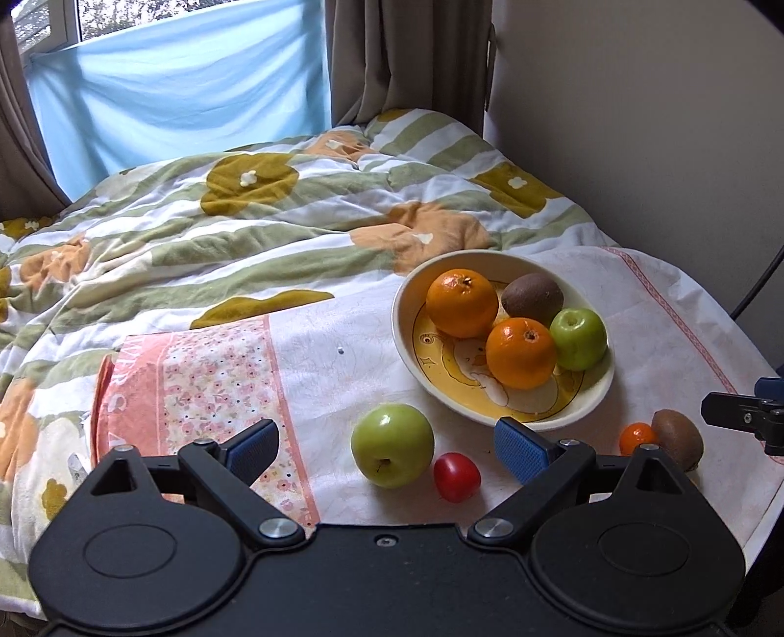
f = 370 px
Looking from the camera, where would a wedge on the large green apple at x=393, y=443 stop it from drifting sideways into the kiwi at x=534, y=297, left or right? Answer in JSON.
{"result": "right"}
To look directly at the kiwi, should a person facing the camera head-on turn left or right? Answer in JSON.
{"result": "left"}
Which side of the large green apple at x=393, y=443 needs a block so the round green apple at x=578, y=332 can't slide sideways into it, right or left, from the camera's view? Answer in JSON.
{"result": "right"}
Bucketing x into two bins where bin 0 is the left half, which does the round green apple at x=578, y=332 fall in, column 0 or column 1? Answer in JSON.
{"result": "column 1"}
